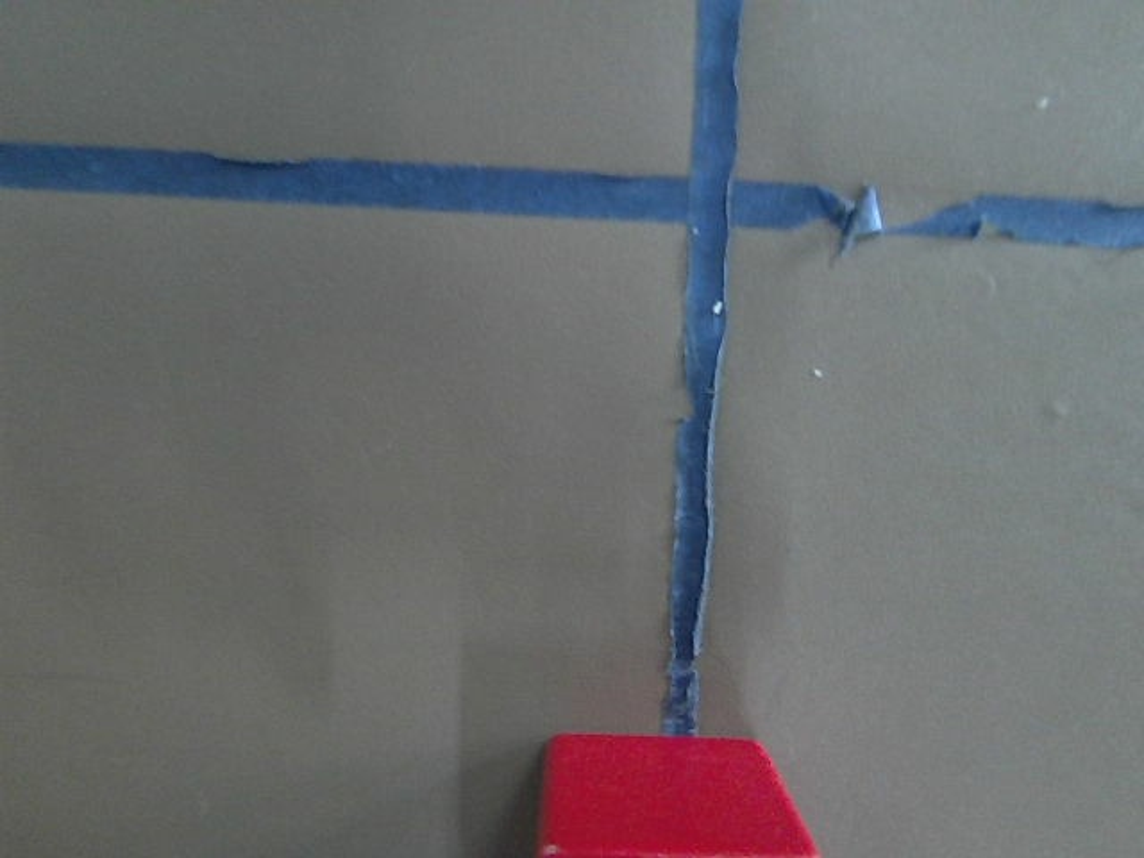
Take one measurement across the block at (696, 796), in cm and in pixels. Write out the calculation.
Actual span ≈ 4.9 cm
Edges: (542, 796), (789, 796)
Span in pixels = 789 − 542 = 247 px
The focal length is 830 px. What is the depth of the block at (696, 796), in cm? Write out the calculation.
Depth = focal length × actual span ÷ span in pixels = 830 × 4.9 ÷ 247 = 16.5 cm
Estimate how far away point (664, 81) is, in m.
0.18
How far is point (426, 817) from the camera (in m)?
0.19
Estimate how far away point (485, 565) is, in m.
0.19
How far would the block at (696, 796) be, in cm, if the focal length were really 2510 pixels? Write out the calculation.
Depth = focal length × actual span ÷ span in pixels = 2510 × 4.9 ÷ 247 = 49.8 cm
